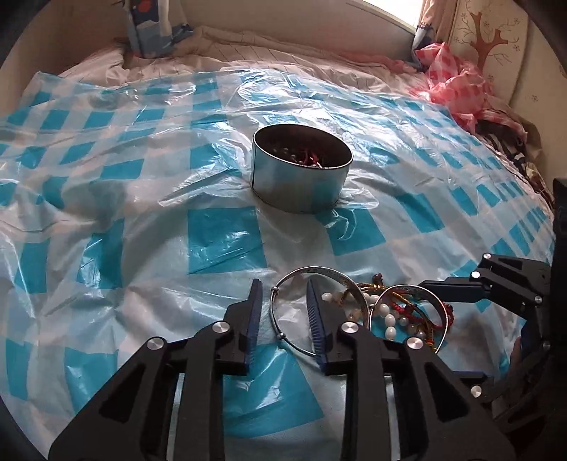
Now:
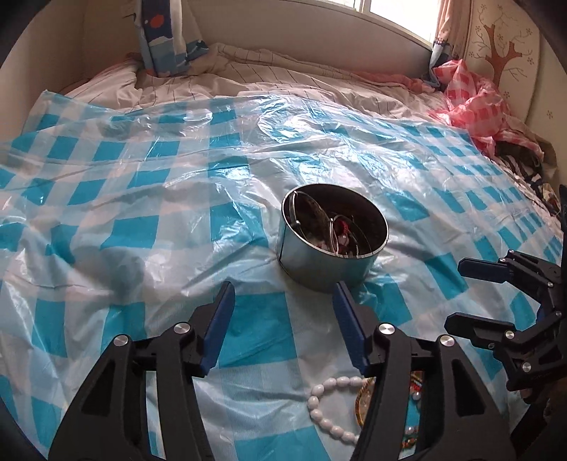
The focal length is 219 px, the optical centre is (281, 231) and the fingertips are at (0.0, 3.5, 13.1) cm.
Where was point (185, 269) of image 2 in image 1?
[164, 189]
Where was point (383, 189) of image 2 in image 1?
[354, 138]
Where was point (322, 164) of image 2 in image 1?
[296, 120]
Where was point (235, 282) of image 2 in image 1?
[208, 196]
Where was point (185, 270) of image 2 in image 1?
[164, 189]
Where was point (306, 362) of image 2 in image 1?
[275, 270]
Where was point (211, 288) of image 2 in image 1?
[186, 201]
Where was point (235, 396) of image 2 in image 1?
[202, 303]
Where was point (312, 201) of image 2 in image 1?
[283, 136]
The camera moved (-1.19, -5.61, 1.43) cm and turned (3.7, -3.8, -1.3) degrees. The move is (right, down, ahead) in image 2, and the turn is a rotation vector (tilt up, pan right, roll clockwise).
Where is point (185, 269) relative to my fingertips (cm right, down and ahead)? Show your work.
Match in image 1: (164, 189)
Lens distortion: too large to triangulate
Depth: about 15.6 cm
Right of the camera: about -7.4 cm
Down from the camera: about 3.0 cm
Offset = (right, down, depth) - fingertips = (-7.4, 3.0, 15.6) - (0.0, 3.5, 13.1) = (-7.4, -0.5, 2.5) cm
Between the fingers? no
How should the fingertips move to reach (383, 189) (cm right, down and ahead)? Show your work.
Match in image 1: (354, 138)
Lens distortion: too large to triangulate
Depth: about 27.2 cm
Right of the camera: about 13.9 cm
Down from the camera: about -5.7 cm
Offset = (right, down, depth) - fingertips = (13.9, -5.7, 27.2) - (0.0, 3.5, 13.1) = (13.9, -9.2, 14.1) cm
Between the fingers? no
